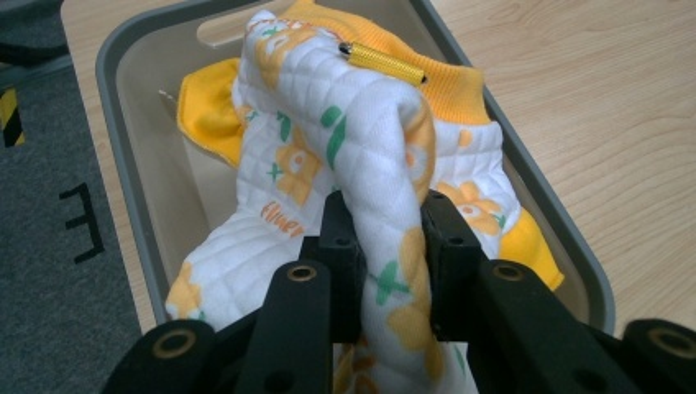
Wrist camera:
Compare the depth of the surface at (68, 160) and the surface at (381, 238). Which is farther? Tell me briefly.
The surface at (68, 160).
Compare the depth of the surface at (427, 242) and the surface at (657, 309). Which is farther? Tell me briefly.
The surface at (657, 309).
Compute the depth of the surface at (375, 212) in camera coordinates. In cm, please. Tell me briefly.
8.2 centimeters, roughly.
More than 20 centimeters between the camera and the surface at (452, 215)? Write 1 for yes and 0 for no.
0
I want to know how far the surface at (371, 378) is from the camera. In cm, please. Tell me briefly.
Roughly 8.2 centimeters.
